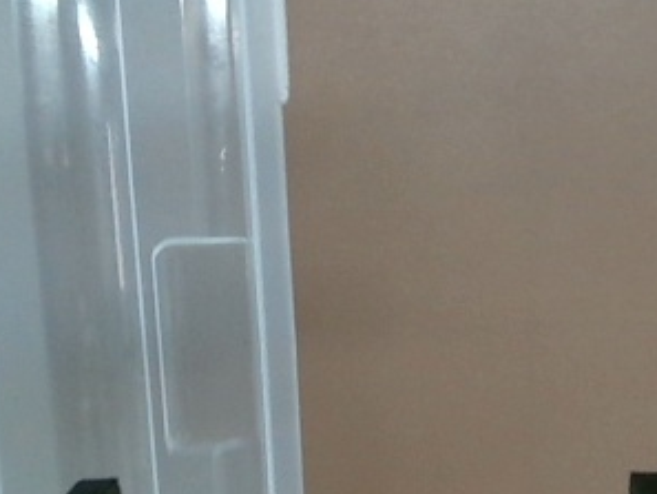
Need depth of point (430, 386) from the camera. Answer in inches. 21.3
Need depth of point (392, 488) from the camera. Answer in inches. 21.6
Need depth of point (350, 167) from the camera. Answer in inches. 20.2
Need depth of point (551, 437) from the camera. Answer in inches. 21.3
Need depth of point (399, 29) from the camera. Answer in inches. 19.5
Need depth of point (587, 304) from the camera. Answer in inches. 20.7
